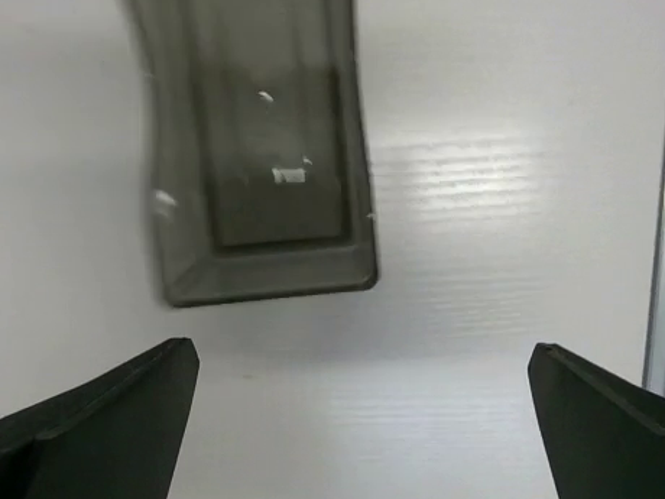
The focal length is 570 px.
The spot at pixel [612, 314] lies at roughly 11.0 inches from the camera.
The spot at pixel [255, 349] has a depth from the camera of 11.1 inches.
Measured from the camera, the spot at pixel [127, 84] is 10.3 inches away.
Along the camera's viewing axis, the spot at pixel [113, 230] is 10.8 inches out.
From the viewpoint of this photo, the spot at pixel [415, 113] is 10.4 inches away.
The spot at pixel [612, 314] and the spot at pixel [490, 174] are 3.8 inches apart.
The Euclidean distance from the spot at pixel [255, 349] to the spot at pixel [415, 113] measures 5.4 inches.
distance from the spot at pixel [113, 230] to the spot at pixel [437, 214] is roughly 6.0 inches
